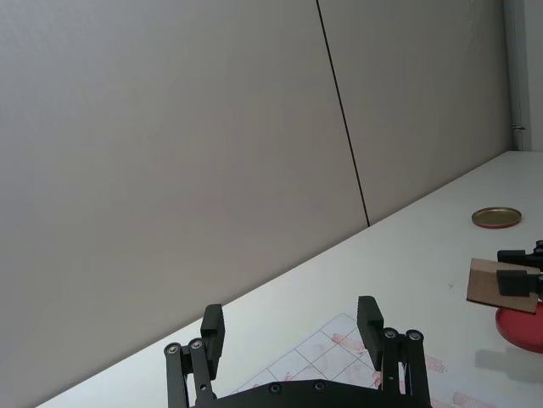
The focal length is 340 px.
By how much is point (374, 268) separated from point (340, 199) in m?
0.221

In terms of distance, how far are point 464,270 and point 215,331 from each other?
324 millimetres

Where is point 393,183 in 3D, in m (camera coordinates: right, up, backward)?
(0.245, 0.045, -0.667)

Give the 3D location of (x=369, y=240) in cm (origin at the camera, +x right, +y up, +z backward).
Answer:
(13.8, -4.9, -46.5)

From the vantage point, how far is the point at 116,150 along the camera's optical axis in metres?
0.411

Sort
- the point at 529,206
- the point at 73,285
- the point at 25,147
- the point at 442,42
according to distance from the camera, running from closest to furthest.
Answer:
the point at 25,147
the point at 73,285
the point at 529,206
the point at 442,42

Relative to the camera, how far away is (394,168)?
66.5cm

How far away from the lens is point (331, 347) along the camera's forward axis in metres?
0.321

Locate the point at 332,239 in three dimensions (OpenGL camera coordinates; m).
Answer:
(0.111, -0.061, -0.605)

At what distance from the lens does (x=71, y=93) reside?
0.380m

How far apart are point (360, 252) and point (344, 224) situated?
0.173 m

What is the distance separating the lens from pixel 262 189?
0.527 meters

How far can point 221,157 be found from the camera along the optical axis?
19.03 inches

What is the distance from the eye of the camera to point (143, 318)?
0.456 m

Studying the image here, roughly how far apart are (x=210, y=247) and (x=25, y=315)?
0.774 ft

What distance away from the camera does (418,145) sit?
694 mm

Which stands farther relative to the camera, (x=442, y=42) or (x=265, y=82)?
(x=442, y=42)

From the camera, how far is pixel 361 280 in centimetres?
39.8

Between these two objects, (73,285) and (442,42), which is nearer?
(73,285)

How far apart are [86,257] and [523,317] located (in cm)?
47.2

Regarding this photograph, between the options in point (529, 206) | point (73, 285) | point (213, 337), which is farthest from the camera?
point (529, 206)

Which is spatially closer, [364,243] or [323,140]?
[364,243]

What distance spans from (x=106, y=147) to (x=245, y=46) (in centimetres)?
23.8
